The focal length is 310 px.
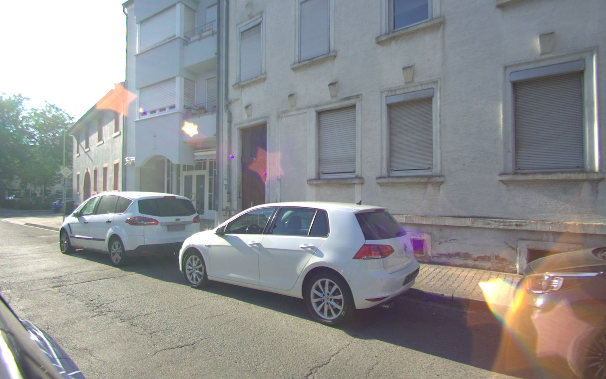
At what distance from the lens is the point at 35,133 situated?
5230cm

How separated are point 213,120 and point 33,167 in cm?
4491

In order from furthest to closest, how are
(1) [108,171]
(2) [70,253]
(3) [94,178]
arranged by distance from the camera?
(3) [94,178]
(1) [108,171]
(2) [70,253]

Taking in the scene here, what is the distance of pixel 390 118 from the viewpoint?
7.24 m

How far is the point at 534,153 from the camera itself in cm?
566

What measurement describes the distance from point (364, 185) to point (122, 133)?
13.3m

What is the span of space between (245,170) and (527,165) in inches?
294

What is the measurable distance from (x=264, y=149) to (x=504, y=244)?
6.63 m

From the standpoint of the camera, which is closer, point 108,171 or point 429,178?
point 429,178

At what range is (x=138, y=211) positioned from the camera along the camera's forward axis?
21.7 ft

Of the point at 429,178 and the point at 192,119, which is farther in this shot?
the point at 192,119

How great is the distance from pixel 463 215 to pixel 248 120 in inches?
263

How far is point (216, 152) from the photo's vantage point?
10688mm

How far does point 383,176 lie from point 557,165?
3.06 metres

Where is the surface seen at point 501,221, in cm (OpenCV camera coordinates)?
(369, 59, 574)

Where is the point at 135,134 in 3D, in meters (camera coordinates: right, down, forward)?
(-6.89, -2.20, 13.30)

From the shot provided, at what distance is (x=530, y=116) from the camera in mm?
5688

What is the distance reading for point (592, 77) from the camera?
5.12 meters

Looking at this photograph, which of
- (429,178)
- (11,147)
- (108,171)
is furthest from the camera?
(11,147)

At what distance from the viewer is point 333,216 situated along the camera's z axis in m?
3.95

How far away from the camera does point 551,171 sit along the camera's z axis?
210 inches

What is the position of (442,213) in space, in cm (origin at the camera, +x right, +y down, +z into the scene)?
(291, 50, 635)

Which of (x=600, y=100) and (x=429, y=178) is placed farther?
(x=429, y=178)
